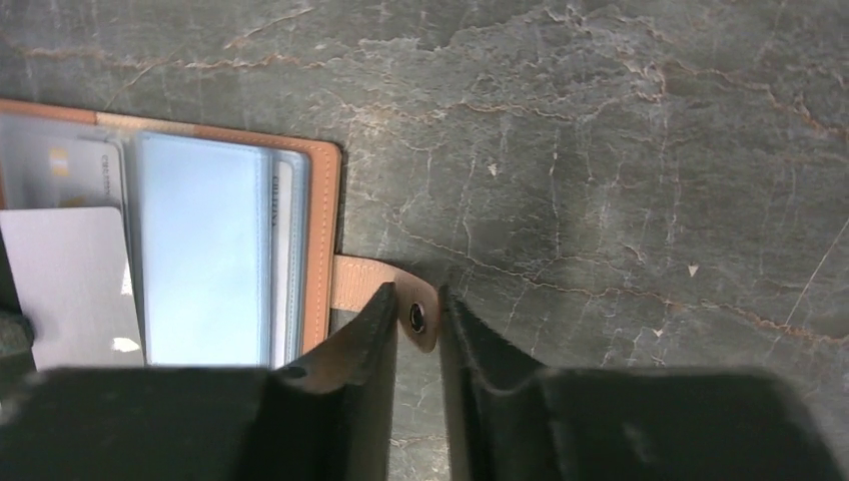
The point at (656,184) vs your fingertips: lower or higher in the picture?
higher
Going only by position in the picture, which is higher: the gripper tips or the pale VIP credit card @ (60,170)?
the pale VIP credit card @ (60,170)
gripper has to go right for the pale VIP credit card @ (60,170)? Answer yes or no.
no
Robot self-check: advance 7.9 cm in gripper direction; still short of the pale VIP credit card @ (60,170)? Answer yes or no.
no
